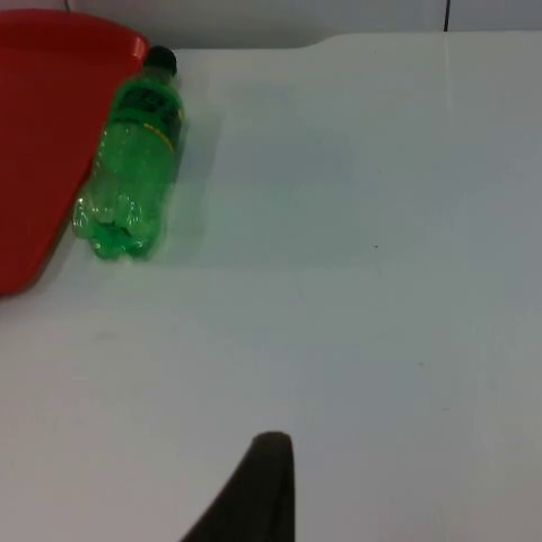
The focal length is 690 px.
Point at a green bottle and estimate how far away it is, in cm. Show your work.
Position in the image: (122, 198)
Opposite edges: (99, 145), (176, 162)
Span in the image = √((176 - 99)² + (162 - 145)²) = 79 px
True span ≈ 6.2 cm
Distance from the camera = focal length · true span / span in the image = 690 · 6.2 / 79 = 54.2 cm
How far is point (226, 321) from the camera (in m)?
0.493
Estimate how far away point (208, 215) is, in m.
0.565
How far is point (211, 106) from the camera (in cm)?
66.2
